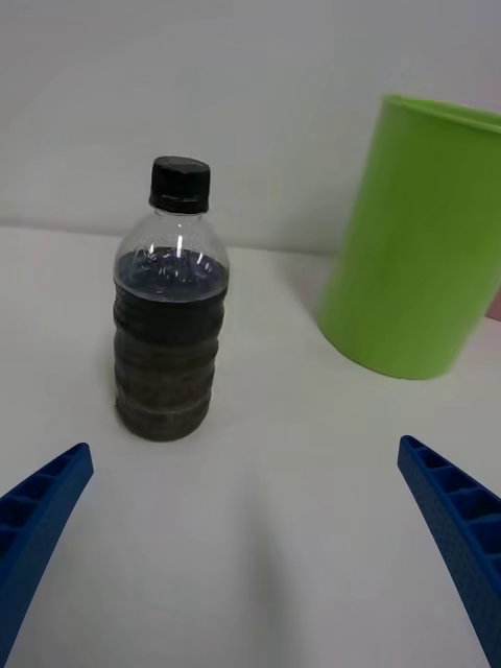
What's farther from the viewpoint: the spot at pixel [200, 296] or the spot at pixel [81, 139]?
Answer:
the spot at pixel [81, 139]
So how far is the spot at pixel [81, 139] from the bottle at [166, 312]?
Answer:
36.2 centimetres
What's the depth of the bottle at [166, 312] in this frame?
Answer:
23.0 centimetres
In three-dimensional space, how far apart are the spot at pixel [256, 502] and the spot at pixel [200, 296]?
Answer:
13.8 centimetres
